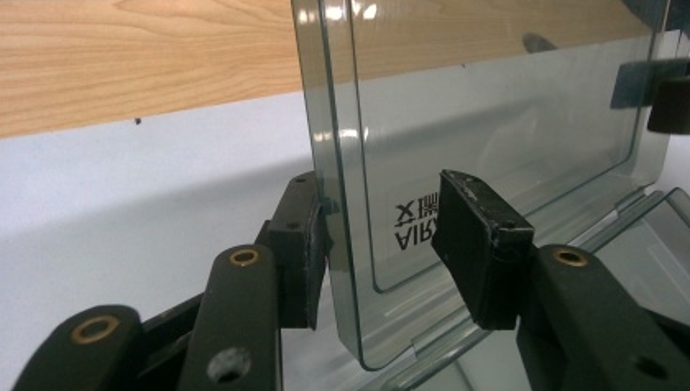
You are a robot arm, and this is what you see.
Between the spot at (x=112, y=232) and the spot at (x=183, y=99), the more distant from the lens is the spot at (x=183, y=99).
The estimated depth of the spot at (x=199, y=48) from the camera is 0.204 meters.
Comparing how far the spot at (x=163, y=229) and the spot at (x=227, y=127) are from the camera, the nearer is the spot at (x=163, y=229).
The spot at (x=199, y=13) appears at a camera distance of 0.216 meters.
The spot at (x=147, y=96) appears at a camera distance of 0.179 meters.
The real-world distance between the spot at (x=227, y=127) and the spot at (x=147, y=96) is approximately 0.054 meters.
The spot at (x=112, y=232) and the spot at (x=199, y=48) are 0.125 meters apart.
